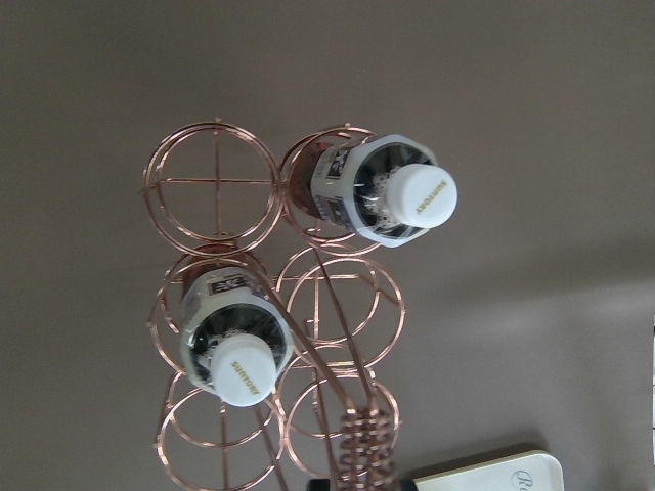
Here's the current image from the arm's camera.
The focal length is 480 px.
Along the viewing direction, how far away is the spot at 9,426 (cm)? 53.6 centimeters
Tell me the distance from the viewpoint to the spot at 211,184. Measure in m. 0.511 meters
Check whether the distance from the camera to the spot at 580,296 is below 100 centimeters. Yep
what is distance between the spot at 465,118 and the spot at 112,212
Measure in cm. 39.5 centimeters
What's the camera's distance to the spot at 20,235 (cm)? 49.8 centimeters
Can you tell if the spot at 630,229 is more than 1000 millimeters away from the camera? Nope
